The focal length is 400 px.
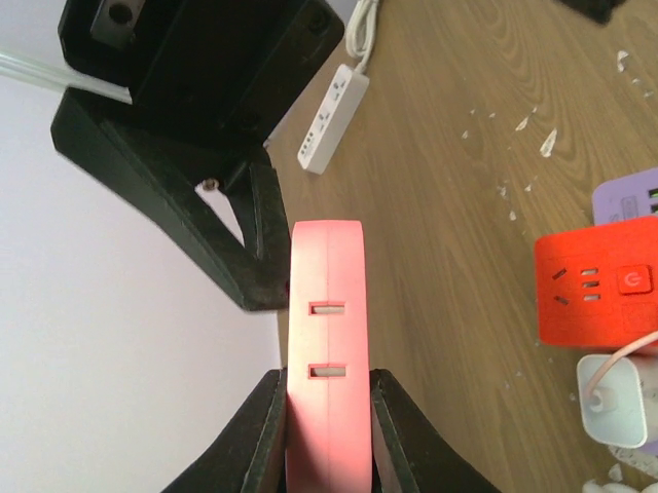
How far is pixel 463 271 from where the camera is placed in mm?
376

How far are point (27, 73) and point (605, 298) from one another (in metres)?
0.837

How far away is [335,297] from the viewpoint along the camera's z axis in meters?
0.086

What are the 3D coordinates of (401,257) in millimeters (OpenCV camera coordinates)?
(82, 7, 451)

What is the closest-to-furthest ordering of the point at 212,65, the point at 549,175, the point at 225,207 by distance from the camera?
the point at 212,65, the point at 549,175, the point at 225,207

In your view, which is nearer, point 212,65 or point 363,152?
point 212,65

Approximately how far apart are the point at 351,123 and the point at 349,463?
1.885ft

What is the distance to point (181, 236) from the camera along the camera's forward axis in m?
0.097

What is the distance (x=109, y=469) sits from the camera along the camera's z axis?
471mm

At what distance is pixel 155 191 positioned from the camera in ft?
0.319

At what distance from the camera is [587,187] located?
292mm

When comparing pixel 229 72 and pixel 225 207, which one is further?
pixel 225 207

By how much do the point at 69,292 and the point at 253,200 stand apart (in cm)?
52.8

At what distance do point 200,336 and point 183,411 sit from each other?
0.366 feet

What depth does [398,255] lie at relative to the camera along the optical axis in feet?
1.491

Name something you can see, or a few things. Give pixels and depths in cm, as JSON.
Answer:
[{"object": "pink socket", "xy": [327, 329], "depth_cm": 8.3}]

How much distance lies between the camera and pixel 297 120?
75.2cm

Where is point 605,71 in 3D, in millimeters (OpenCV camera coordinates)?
(205, -132, 294)
